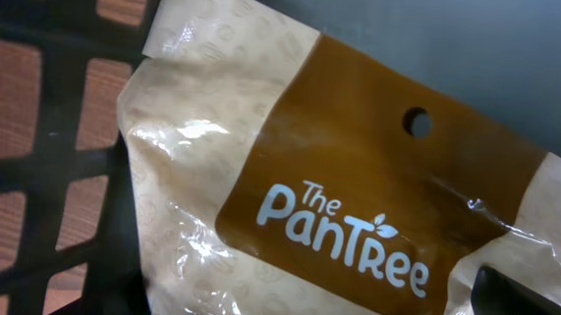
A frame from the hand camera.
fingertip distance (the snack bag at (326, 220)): 0.9 inches
